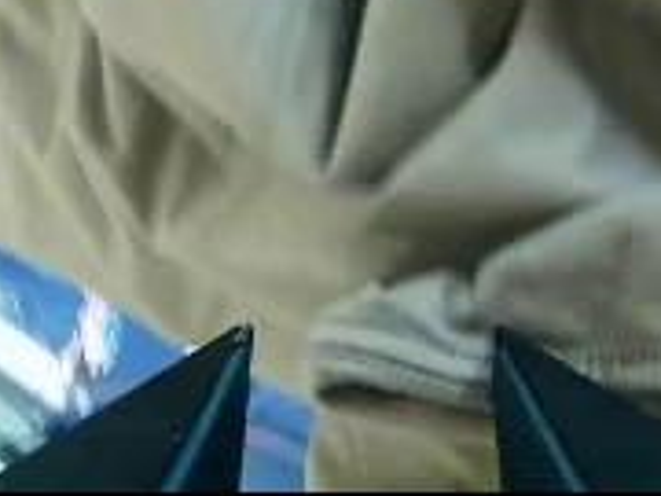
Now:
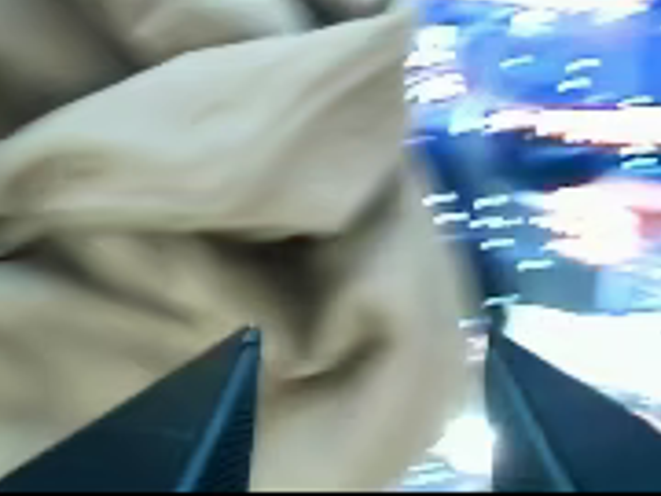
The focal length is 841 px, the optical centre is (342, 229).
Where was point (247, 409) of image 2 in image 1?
on the gripper
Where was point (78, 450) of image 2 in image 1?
on the gripper
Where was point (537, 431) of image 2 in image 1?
on the gripper
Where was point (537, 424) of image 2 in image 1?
on the gripper
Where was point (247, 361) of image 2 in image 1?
on the gripper
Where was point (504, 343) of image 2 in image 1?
on the gripper
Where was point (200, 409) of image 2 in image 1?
on the gripper
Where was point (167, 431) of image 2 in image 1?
on the gripper
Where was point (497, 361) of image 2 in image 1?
on the gripper
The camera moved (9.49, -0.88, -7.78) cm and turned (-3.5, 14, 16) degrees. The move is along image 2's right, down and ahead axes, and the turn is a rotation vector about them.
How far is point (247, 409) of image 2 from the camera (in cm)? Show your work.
Same point in image 1: it moves with the camera, so can't triangulate
Estimated depth ≈ 15.4 cm
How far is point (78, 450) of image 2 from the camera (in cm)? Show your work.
Same point in image 1: it moves with the camera, so can't triangulate
Estimated depth ≈ 11.2 cm
